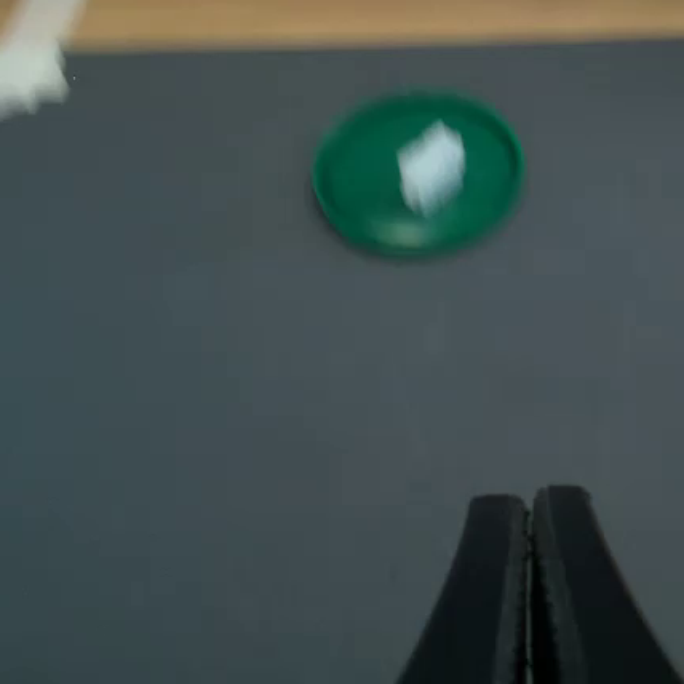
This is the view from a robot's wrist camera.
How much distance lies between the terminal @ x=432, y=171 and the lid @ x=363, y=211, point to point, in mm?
They're about 35 mm apart.
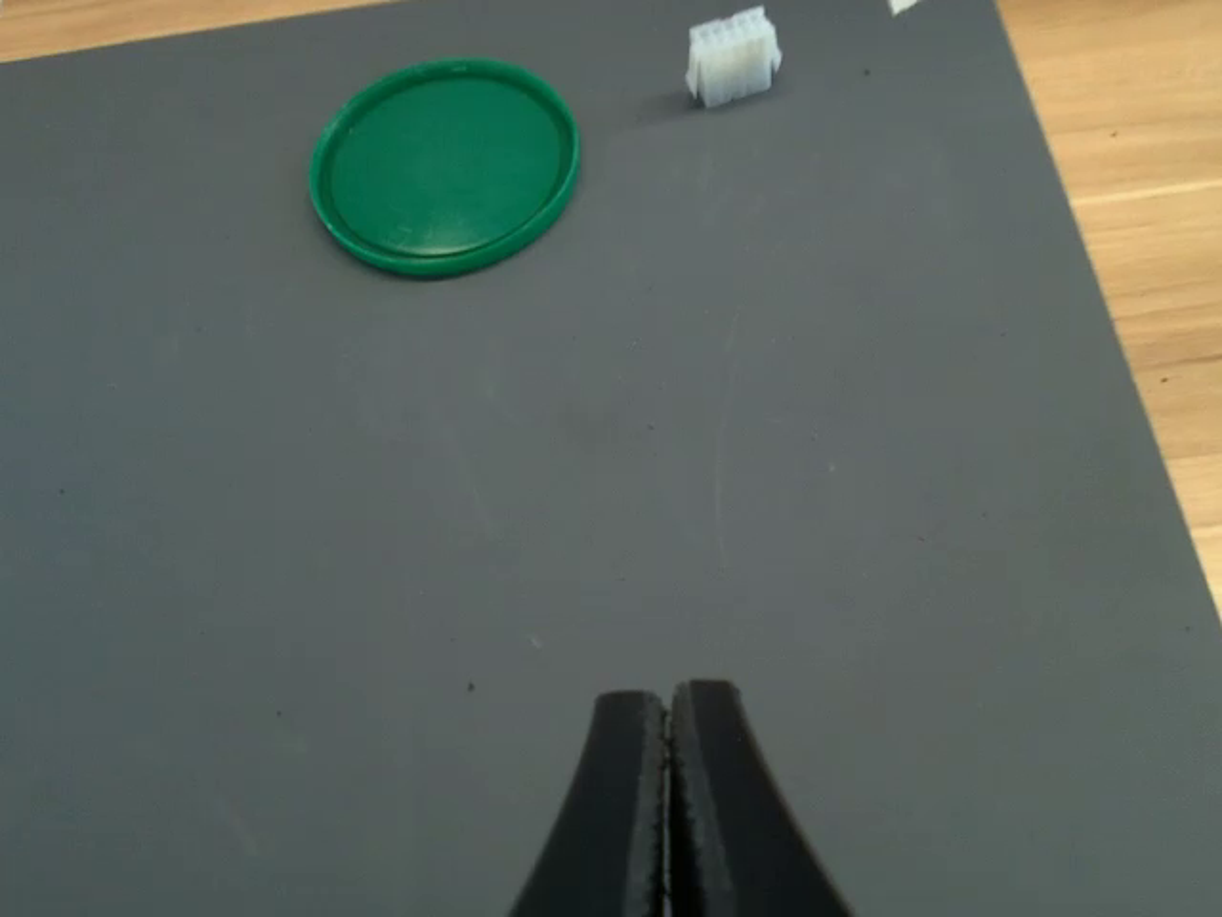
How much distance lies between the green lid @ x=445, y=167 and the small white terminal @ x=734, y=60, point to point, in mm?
They're about 98 mm apart.
